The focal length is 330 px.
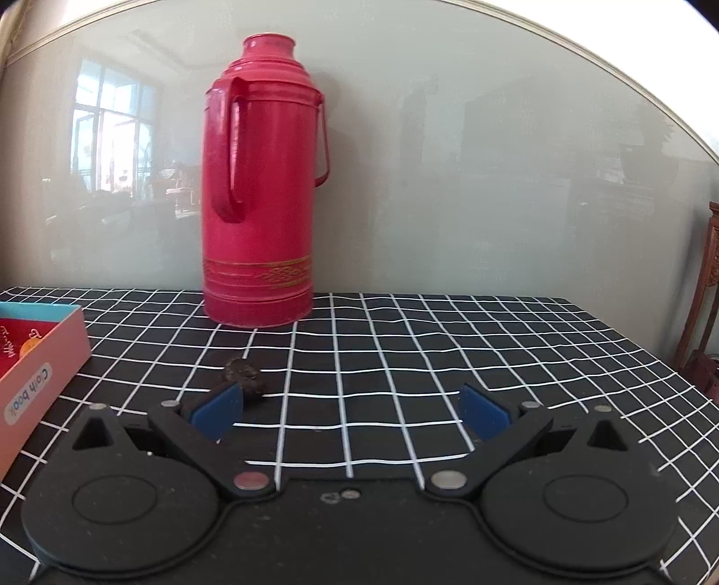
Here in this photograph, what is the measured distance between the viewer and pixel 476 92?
452 mm

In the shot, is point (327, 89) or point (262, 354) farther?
point (327, 89)

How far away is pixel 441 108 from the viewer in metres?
0.46

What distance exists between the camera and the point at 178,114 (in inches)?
16.42

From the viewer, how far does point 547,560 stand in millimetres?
32

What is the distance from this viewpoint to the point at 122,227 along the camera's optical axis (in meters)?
0.46

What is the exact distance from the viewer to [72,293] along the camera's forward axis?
43.1 centimetres

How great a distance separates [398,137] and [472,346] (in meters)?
0.33

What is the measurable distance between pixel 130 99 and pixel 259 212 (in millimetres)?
371

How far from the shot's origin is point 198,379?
0.28 m

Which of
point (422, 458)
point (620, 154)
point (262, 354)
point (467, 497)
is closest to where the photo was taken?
point (467, 497)

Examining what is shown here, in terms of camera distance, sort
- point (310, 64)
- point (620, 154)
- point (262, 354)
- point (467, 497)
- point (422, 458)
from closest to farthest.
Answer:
point (467, 497)
point (422, 458)
point (262, 354)
point (310, 64)
point (620, 154)

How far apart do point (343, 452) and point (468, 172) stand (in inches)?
18.55

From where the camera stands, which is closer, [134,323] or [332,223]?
[134,323]

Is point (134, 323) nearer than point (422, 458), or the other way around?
point (422, 458)

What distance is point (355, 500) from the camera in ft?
0.17

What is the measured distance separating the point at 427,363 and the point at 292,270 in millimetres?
190

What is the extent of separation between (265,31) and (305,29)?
0.07m

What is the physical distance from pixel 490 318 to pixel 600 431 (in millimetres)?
422

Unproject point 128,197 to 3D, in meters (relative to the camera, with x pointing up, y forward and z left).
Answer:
(0.181, 0.449, 0.376)

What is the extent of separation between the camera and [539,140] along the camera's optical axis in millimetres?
488

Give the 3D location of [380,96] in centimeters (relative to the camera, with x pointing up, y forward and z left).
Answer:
(32.3, 44.5, -4.4)

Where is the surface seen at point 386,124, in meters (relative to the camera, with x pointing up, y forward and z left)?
(0.279, 0.463, -0.053)
